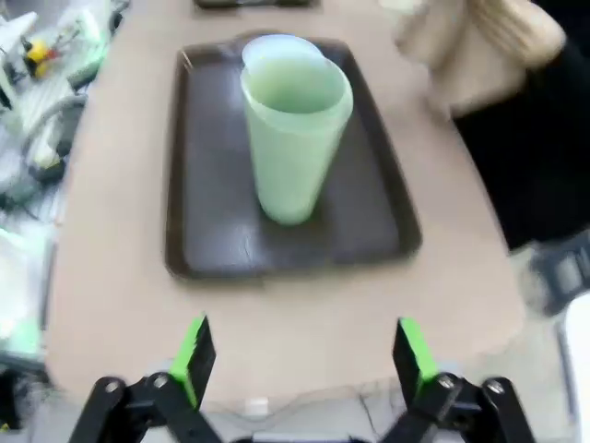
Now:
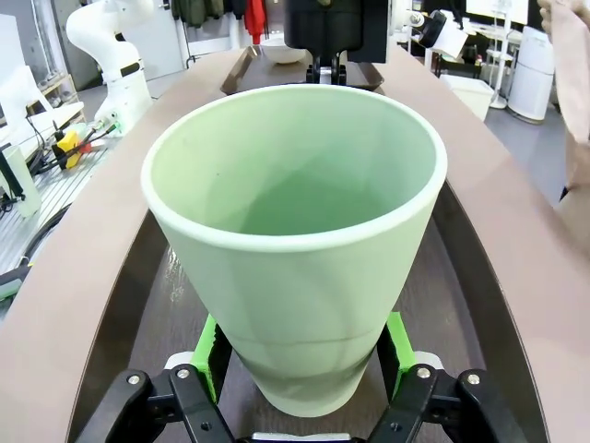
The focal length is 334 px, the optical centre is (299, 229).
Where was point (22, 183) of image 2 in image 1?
[8, 94]
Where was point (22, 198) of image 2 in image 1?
[9, 108]
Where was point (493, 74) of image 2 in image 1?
out of view
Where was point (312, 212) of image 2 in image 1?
[300, 104]
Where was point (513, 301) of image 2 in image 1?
[399, 158]
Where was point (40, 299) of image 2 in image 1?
[89, 173]
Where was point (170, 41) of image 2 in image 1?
out of view
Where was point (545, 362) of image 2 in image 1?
[416, 192]
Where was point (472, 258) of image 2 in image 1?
[374, 131]
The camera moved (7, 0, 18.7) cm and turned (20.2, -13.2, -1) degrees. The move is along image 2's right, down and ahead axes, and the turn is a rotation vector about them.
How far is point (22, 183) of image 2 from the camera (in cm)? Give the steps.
Same point in image 1: (8, 94)
Lens distortion: too large to triangulate
Estimated depth: about 55.3 cm
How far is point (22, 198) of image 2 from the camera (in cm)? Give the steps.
Same point in image 1: (9, 108)
Lens distortion: too large to triangulate
Estimated depth: about 53.5 cm
